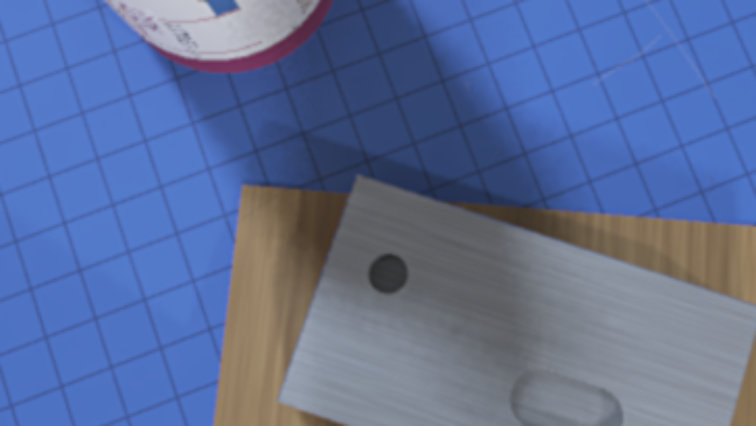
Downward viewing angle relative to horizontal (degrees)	81
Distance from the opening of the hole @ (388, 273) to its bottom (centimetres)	1.3
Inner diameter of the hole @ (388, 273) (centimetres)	1.1
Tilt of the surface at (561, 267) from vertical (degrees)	90
